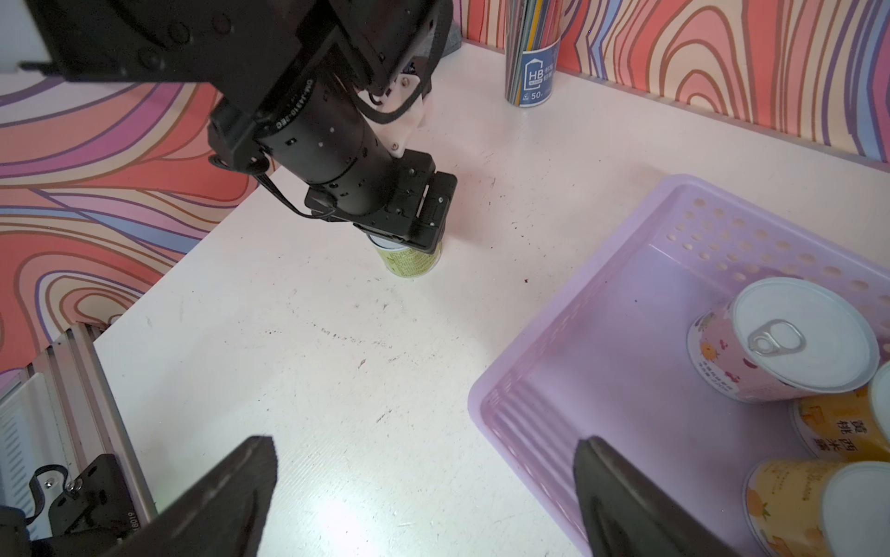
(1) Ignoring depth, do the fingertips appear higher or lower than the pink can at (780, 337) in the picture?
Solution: lower
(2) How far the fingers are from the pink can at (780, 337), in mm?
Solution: 272mm
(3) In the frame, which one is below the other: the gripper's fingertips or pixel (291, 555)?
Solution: pixel (291, 555)
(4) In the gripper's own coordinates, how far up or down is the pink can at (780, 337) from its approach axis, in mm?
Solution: 44mm down
